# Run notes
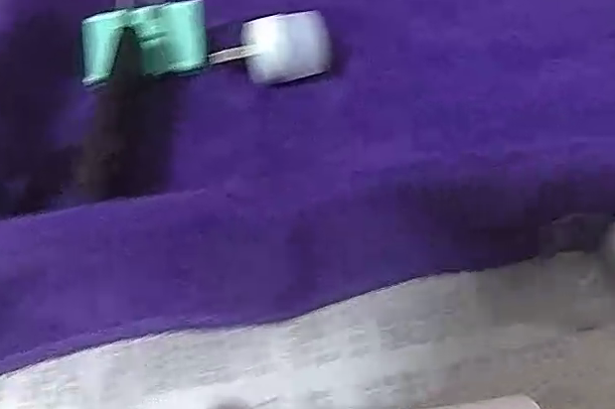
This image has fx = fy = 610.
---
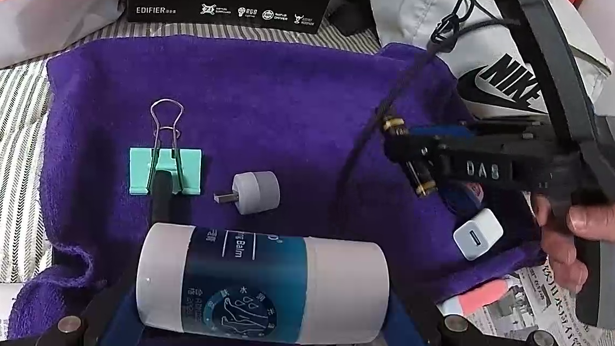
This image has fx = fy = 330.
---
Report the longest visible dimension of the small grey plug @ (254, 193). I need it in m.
around 0.037 meters
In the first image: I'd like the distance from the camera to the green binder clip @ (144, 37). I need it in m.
around 0.197 meters
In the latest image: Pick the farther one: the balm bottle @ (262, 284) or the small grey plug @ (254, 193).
the small grey plug
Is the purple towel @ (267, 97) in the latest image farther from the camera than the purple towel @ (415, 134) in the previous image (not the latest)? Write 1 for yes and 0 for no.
1
